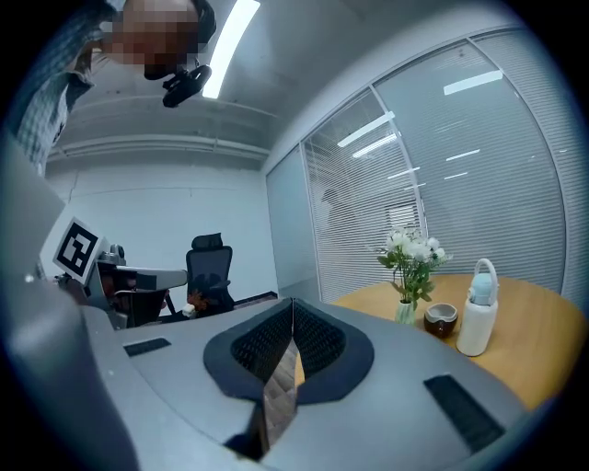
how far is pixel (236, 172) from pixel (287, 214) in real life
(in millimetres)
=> About 1306mm, straight-line.
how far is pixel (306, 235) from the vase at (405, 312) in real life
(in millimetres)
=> About 1454mm, straight-line.
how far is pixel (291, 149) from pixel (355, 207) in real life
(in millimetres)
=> About 1299mm, straight-line.
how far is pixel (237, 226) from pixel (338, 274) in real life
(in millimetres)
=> About 1707mm, straight-line.
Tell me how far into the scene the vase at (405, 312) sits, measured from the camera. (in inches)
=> It's about 9.9in away.
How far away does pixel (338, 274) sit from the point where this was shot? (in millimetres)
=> Pixel (338, 274) sits about 1347mm away.
